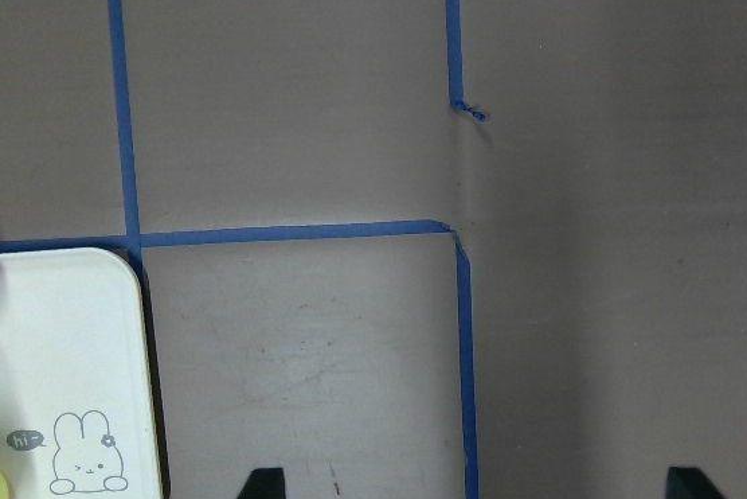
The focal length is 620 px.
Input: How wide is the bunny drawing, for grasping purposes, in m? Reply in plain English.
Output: I'd estimate 0.048 metres.
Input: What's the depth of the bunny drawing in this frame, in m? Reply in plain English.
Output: Around 0.467 metres.
